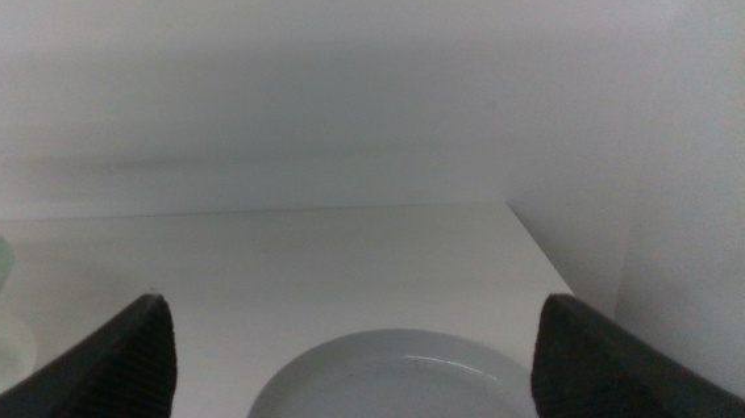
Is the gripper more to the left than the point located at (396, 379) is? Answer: yes
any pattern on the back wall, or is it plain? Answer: plain, just soft shading
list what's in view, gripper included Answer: round pale dish, two dark gripper fingers, white surface and walls, partial pale items at left edge
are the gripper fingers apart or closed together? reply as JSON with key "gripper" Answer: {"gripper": "apart"}
